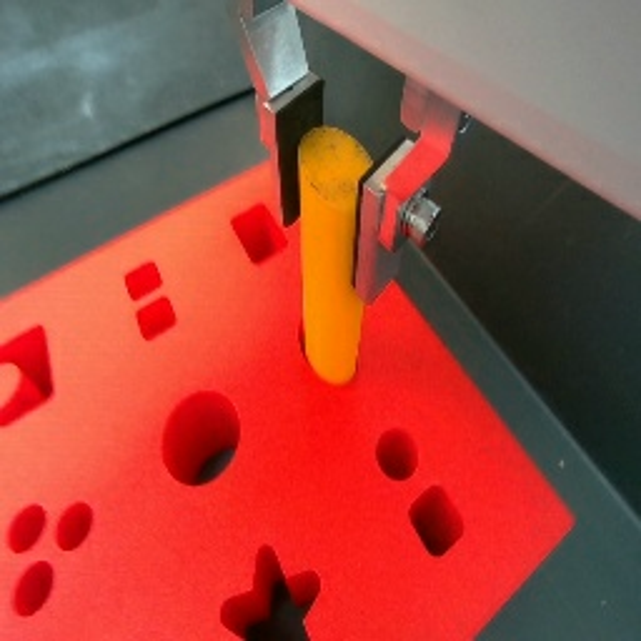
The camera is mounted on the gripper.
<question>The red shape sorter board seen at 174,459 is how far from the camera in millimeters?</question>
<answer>Approximately 187 mm</answer>
